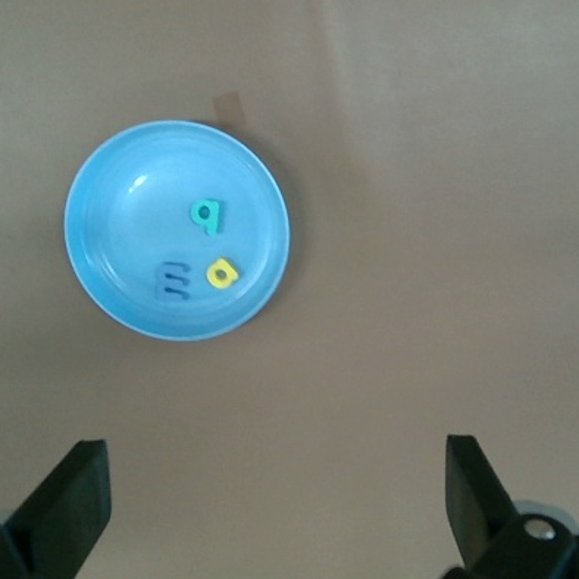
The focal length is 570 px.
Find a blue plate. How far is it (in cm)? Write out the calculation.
Location: (175, 219)
Endpoints: (65, 230), (288, 230)
Size in the image = 288 − 65 = 223 px
Real size ≈ 19.7 cm
Distance from the camera = focal length × real size / size in the image = 570 × 19.7 / 223 = 50.4 cm
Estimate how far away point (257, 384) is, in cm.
56.1
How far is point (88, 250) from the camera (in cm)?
51.4
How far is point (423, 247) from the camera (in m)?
0.534
